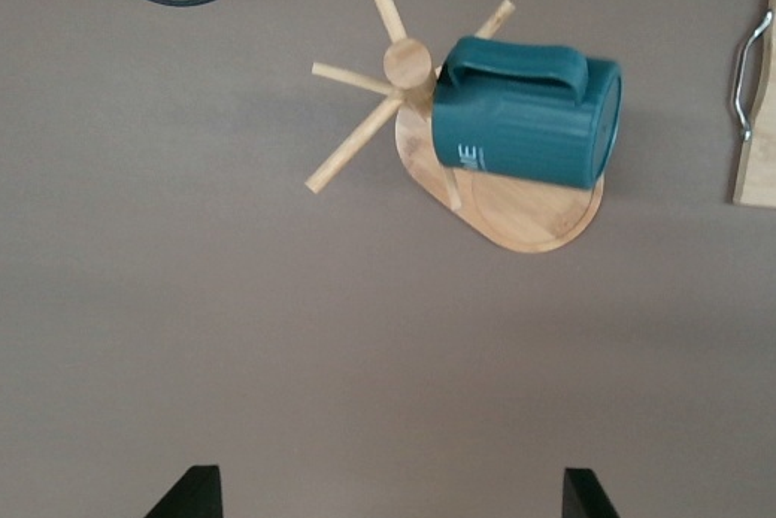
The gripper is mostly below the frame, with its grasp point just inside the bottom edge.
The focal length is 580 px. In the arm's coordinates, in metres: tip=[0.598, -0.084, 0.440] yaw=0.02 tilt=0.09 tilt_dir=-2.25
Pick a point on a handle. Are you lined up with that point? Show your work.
Handle: pixel (540, 64)
Going straight down, the gripper lands at: (442, 277)
Gap right in the picture ≈ 0.064 m
Gap up in the picture ≈ 0.153 m
Picture right, in the arm's axes = (cos(yaw), sin(yaw)) = (cos(0.02), sin(0.02)) = (1.000, 0.020)
Picture up, in the arm's axes = (-sin(yaw), cos(yaw)) = (-0.020, 1.000)
Move = gap right × picture right + gap up × picture up = 0.064 × (1.000, 0.020) + 0.153 × (-0.020, 1.000) = (0.061, 0.154) m
Goal = tip + move = (0.598, -0.084) + (0.061, 0.154) = (0.659, 0.070) m
Length of the move = √(0.061² + 0.154²) = 0.166 m
Lined up (within 0.02 m)? 0.166 ≥ 0.02, so no
